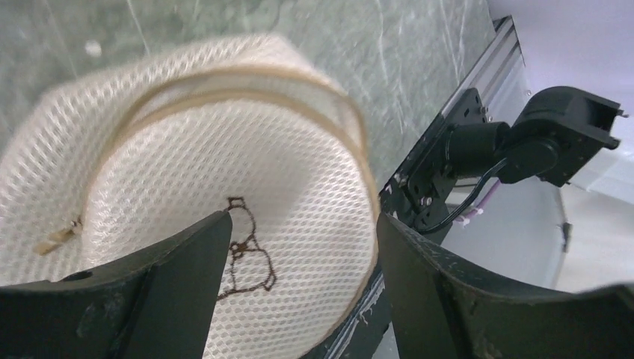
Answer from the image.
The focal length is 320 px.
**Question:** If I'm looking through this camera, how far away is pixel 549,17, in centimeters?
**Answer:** 49.0

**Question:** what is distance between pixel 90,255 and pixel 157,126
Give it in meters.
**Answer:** 0.067

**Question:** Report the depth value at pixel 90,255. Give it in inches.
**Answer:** 5.8

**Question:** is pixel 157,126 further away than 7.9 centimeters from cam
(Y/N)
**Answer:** Y

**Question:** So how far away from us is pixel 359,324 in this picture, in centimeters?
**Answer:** 30.8

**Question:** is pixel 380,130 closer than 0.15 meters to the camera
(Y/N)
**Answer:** N

